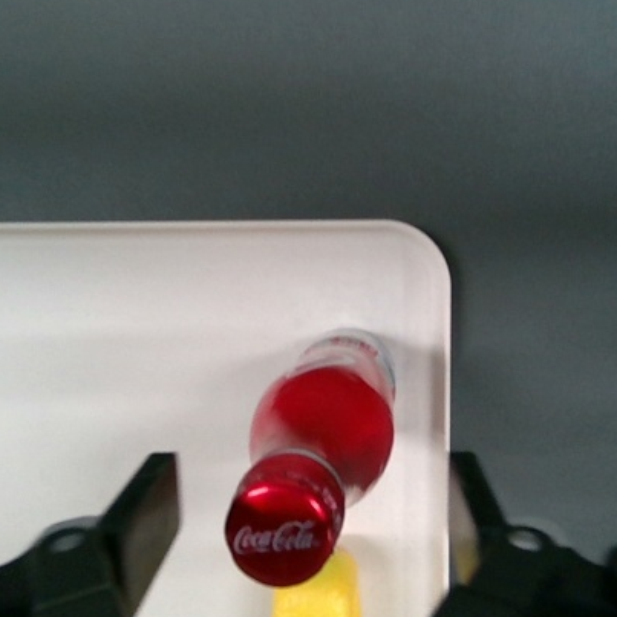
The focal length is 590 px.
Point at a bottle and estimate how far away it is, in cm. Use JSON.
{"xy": [323, 417], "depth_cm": 19.0}
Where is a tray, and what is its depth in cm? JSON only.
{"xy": [23, 359], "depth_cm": 32.2}
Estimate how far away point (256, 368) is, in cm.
31.5
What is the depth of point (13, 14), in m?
0.316
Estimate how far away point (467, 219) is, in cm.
30.7
